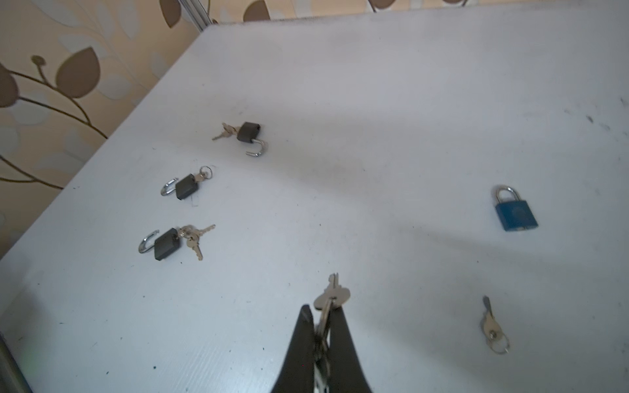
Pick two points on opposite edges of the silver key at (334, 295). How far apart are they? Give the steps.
Actual span ≈ 1.1 cm
Endpoints: (324, 289), (345, 302)
Apparent span = sqrt((345 - 324)^2 + (302 - 289)^2) = 25 px
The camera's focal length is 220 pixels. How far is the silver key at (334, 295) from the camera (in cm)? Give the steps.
Distance from the camera = focal length * actual span / apparent span = 220 * 1.1 / 25 = 9.7 cm
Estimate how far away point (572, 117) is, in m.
0.240
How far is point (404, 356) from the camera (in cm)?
18.6
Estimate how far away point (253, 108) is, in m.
0.396
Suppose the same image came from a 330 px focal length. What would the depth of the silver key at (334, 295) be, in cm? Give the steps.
Distance from the camera = focal length * actual span / apparent span = 330 * 1.1 / 25 = 14.5 cm
